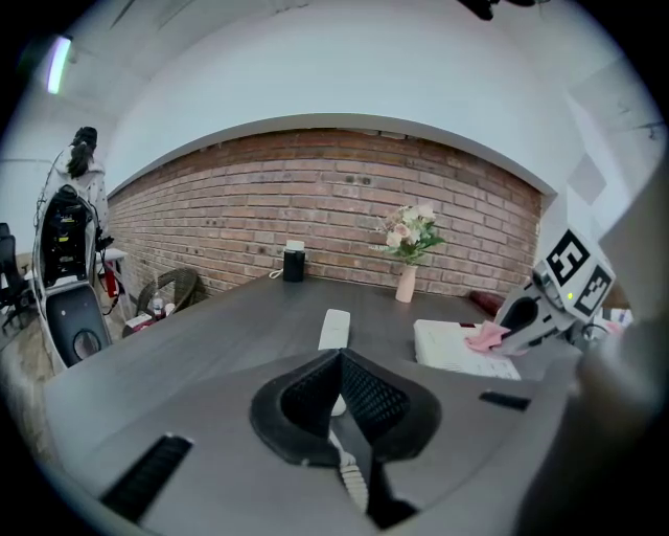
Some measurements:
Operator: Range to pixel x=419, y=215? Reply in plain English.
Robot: The z-distance from the camera to pixel x=419, y=215 is 15.7 inches.
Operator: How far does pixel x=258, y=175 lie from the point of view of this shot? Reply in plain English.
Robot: The range from the camera to pixel x=258, y=175 is 26.1 inches.
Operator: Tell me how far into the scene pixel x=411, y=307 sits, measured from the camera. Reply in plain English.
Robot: From where the picture was taken, pixel x=411, y=307 is about 19.2 inches away.
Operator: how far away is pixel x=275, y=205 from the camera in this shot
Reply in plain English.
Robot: In camera coordinates, pixel x=275, y=205 has a depth of 26.8 inches.
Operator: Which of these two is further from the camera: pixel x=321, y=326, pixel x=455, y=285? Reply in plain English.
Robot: Out of pixel x=321, y=326 and pixel x=455, y=285, the one further from the camera is pixel x=455, y=285.
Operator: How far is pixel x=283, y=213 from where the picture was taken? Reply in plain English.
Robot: The range from the camera to pixel x=283, y=213 is 26.8 inches.
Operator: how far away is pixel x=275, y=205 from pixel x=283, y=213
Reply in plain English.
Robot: The direct distance between pixel x=283, y=213 and pixel x=275, y=205 works out to 2.3 inches.
